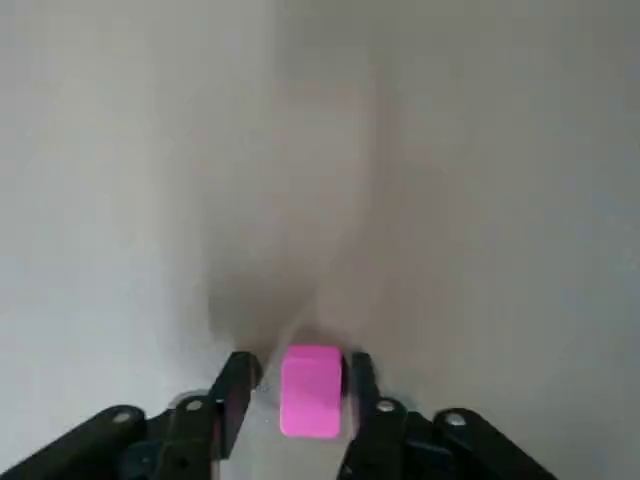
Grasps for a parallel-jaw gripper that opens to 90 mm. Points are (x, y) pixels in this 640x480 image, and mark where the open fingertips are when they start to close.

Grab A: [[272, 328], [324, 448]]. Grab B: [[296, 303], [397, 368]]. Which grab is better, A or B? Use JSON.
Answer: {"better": "A", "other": "slips"}

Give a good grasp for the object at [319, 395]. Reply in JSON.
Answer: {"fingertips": [[257, 382], [368, 387]]}

